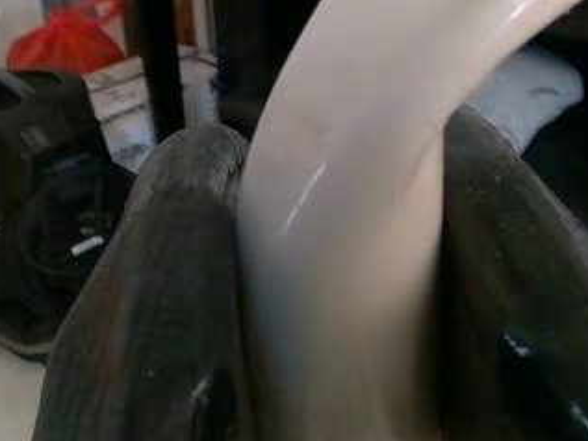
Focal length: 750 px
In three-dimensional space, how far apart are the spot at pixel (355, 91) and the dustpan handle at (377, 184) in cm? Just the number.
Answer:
0.8
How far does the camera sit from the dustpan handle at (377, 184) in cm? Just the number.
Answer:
6.1
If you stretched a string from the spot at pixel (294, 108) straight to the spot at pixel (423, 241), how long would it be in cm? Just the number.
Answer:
1.6
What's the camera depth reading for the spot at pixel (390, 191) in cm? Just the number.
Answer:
6.1
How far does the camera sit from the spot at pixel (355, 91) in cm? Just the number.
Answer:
6.0
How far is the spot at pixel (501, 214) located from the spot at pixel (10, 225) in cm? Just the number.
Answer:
103.8
